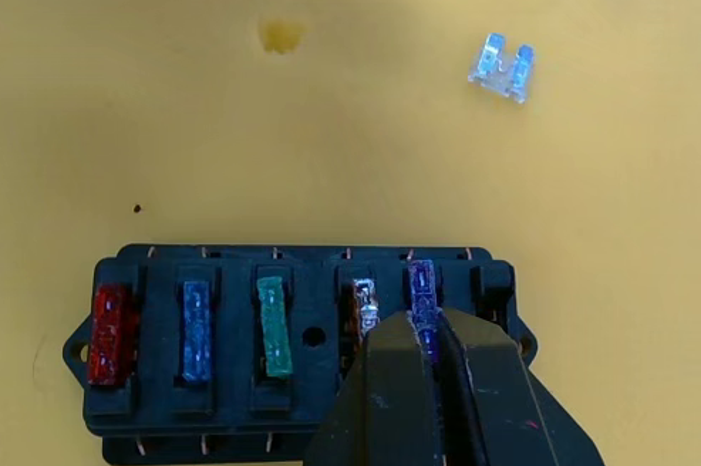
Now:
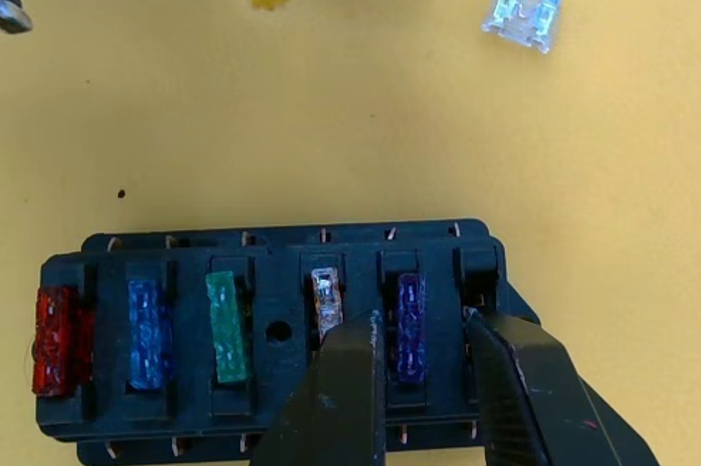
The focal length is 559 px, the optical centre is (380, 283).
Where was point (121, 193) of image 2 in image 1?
[137, 208]
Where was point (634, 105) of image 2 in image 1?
[598, 152]
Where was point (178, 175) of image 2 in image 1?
[192, 197]
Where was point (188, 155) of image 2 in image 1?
[201, 179]
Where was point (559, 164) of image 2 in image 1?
[536, 199]
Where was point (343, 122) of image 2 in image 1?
[346, 156]
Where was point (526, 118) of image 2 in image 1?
[508, 159]
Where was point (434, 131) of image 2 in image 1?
[427, 167]
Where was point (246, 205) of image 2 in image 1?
[256, 227]
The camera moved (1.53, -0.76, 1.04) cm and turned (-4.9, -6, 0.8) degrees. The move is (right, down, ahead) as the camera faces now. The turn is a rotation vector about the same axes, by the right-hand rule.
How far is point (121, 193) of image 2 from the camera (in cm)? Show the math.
In image 1: (137, 208)
Lens distortion: small
Corrected for the turn = (137, 208) rotated by (4.9, 6, -0.8) degrees = (200, 165)
Shift in x = 200 - 121 = 79 px
Pixels from centre = 200 - 380 = -180 px
Depth = (focal length * move right - pixels from centre * move ahead) / shift = (559 * 1.53 - (-180) * 1.04) / 79 = (855.27 - (-187.2)) / 79 = 1042.47 / 79 = 13.2 cm
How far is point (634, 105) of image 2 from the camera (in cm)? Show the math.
In image 1: (598, 152)
Lens distortion: small
Corrected for the turn = (598, 152) rotated by (4.9, 6, -0.8) degrees = (673, 89)
Shift in x = 673 - 634 = 39 px
Pixels from centre = 673 - 380 = 293 px
Depth = (focal length * move right - pixels from centre * move ahead) / shift = (559 * 1.53 - 293 * 1.04) / 39 = (855.27 - 304.72) / 39 = 550.55 / 39 = 14.1 cm
